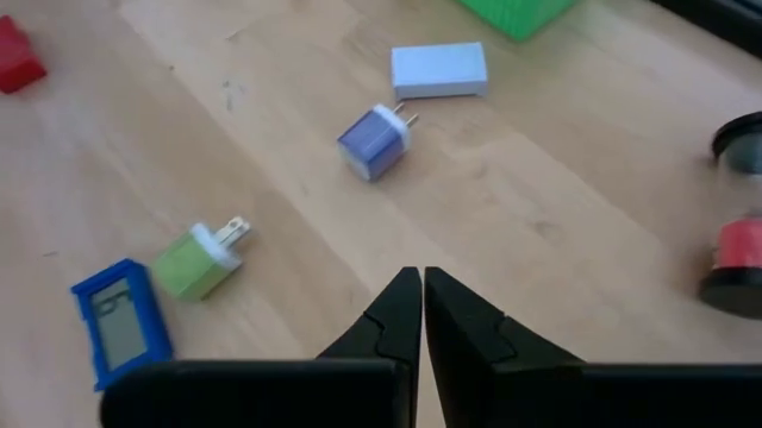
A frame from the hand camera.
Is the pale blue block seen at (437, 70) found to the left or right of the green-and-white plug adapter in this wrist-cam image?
right
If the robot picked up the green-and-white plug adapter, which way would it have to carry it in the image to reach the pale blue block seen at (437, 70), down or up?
up
